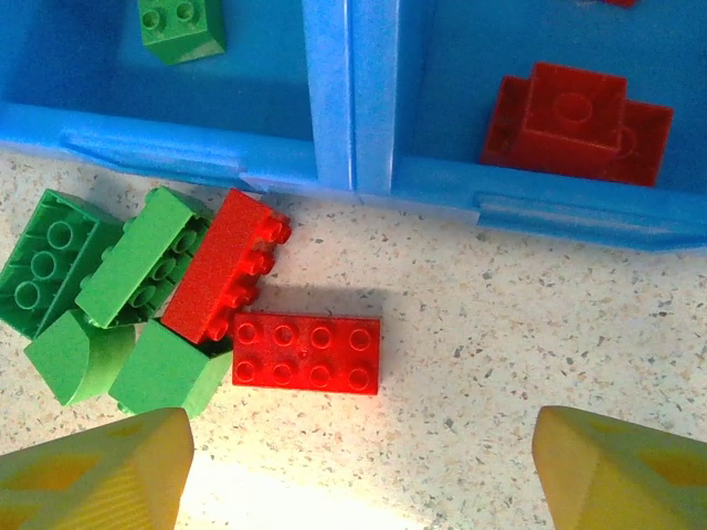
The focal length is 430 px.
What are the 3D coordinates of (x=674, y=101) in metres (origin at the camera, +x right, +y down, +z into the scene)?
(0.135, -0.071, 0.180)

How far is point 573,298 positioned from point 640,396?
0.05 meters

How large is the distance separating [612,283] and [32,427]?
0.947 ft

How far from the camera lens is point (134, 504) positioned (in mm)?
71

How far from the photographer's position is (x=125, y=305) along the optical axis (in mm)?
196

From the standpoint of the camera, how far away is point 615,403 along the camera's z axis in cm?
18.4

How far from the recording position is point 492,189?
0.14 metres

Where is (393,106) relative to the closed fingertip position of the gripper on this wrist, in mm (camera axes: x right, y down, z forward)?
(9, -78, 21)

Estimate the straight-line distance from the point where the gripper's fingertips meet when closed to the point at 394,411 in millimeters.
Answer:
109

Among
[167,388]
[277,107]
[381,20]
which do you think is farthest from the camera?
[277,107]

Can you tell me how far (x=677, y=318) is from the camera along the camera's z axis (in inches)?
7.16

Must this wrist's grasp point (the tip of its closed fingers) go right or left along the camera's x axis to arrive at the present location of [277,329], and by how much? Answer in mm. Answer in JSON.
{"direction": "left", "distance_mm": 33}

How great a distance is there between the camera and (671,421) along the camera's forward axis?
7.13 inches

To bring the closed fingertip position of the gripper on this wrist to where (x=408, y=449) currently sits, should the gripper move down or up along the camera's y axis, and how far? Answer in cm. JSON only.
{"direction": "down", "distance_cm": 4.7}

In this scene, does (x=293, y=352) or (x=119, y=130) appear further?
(x=293, y=352)

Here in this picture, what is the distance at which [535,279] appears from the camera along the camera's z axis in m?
0.19

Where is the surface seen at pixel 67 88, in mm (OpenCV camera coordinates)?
(-128, -80, 190)

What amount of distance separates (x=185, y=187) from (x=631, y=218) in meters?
0.19

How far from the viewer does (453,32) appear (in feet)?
0.64

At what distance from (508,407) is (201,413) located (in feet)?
0.47

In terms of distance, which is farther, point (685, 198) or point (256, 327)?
point (256, 327)

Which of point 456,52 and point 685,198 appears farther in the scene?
point 456,52

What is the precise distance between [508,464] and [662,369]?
0.08m

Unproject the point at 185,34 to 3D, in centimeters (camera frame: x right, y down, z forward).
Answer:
(-7.5, -10.4, 18.9)

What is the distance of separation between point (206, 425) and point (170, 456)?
0.14m

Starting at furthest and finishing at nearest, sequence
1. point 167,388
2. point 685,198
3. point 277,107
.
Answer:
point 277,107 → point 167,388 → point 685,198

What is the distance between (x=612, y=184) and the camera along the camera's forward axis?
0.443 feet
